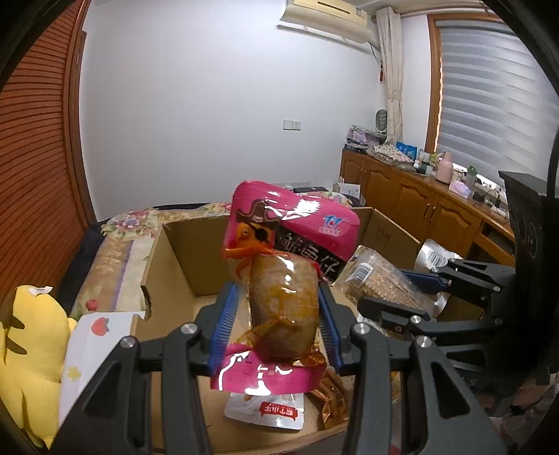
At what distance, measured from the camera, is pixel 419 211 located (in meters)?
1.291

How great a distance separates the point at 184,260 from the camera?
0.850ft

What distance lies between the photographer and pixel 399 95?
1469mm

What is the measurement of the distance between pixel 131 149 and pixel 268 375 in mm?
1966

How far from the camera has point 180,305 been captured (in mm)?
221

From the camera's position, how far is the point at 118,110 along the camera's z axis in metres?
1.188

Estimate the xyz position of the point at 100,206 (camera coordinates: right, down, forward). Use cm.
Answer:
(-168.6, -24.6, 151.5)

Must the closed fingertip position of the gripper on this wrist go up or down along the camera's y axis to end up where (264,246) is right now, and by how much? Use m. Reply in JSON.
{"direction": "up", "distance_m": 0.027}

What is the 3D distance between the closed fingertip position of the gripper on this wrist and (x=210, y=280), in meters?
0.184

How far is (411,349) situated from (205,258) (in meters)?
0.252

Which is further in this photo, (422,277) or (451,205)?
(451,205)

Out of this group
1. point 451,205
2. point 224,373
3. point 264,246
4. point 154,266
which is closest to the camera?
point 224,373

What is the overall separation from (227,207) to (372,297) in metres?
1.100

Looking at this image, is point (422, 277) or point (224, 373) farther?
point (422, 277)

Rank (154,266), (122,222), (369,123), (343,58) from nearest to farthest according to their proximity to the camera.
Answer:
(154,266), (122,222), (343,58), (369,123)

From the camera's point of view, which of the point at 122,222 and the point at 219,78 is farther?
the point at 219,78

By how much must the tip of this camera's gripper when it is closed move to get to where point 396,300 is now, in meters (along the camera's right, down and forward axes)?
(0.087, 0.015, 0.003)

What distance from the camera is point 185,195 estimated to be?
5.917 feet

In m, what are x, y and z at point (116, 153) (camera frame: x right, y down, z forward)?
(-1.376, -0.677, 1.367)

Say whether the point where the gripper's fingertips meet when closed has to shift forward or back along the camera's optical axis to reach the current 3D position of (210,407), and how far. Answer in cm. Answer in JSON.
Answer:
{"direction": "forward", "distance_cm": 2.6}

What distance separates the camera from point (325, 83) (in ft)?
5.386

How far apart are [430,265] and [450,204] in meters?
1.262

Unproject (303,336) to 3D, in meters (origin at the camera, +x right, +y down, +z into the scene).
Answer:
(0.012, 0.047, 0.089)

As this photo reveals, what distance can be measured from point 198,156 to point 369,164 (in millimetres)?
1495

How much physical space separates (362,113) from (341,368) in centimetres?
242.5

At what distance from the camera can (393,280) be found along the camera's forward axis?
14.5cm

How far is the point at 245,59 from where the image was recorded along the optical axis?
1345mm
